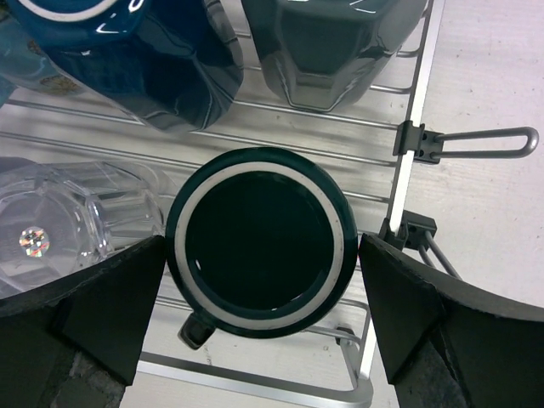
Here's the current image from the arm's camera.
Input: Looking down the gripper's axis, how far ahead of the tips is the grey-green mug at (331,43)? A rough figure will do. Answer "can't see it" if you can't see it.
Output: Something like 0.04m.
Input: Point to a dark green mug, then give the depth in m. Answer "can't see it" if you can't see it.
Output: (259,242), 0.14m
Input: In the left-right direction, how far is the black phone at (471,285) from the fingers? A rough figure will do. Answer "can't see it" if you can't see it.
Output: can't see it
Input: Exercise: find the lateral displacement from the fingertips to the faceted tumbler at (51,230). A rough figure will do. Answer "can't see it" if you can't see it.
Output: Estimate: 0.09m left.
